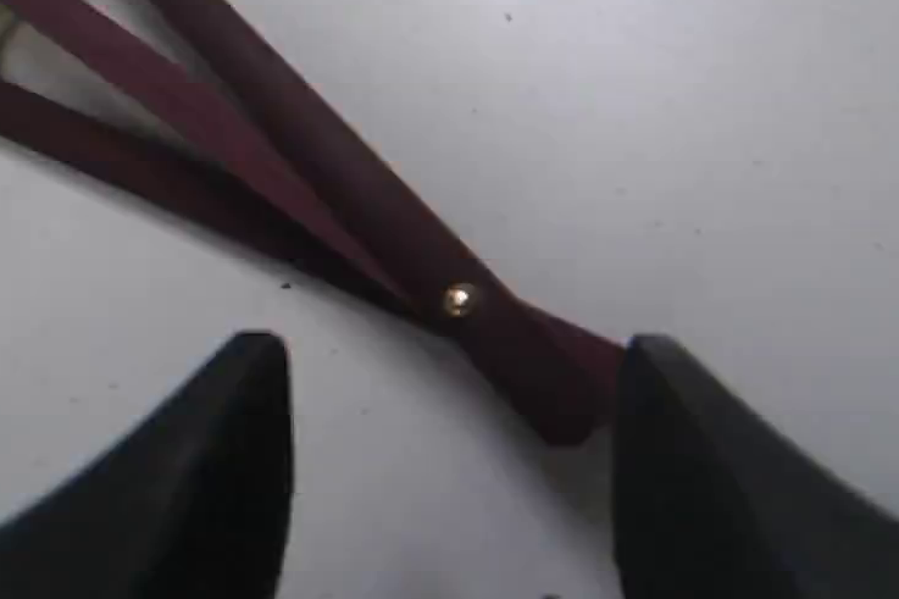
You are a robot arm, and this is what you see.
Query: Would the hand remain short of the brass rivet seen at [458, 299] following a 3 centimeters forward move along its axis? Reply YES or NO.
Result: YES
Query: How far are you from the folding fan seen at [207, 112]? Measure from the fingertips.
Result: 9.4 centimeters.
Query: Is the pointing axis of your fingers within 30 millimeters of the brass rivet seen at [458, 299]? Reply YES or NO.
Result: YES
